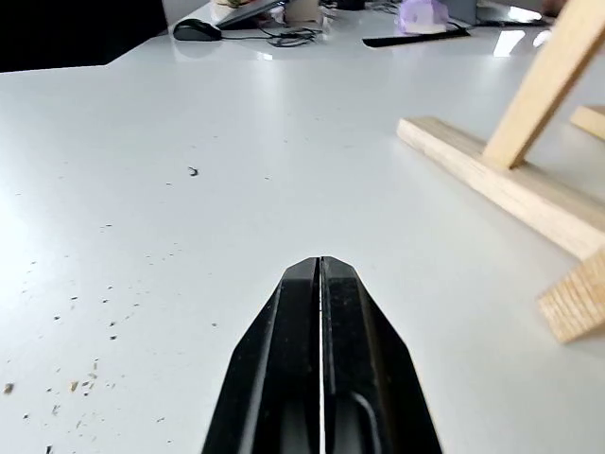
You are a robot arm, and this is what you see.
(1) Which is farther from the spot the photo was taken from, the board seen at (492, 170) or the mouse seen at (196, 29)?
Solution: The mouse is the farther one.
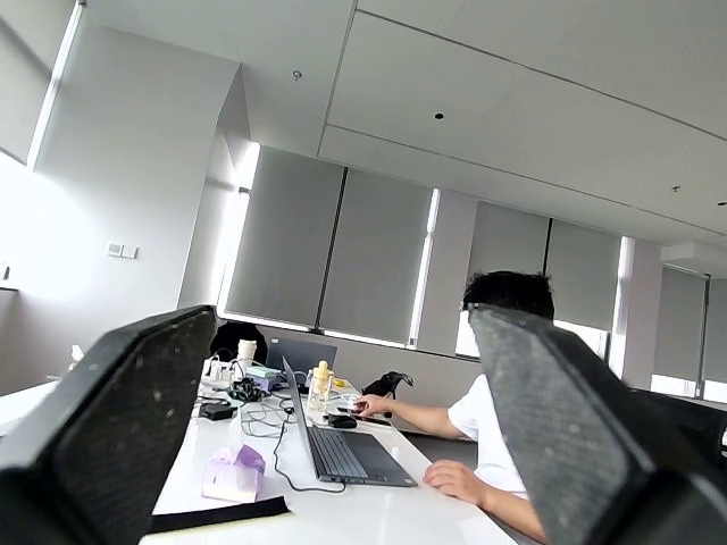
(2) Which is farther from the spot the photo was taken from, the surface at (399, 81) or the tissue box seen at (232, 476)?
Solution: The surface at (399, 81) is the farther one.
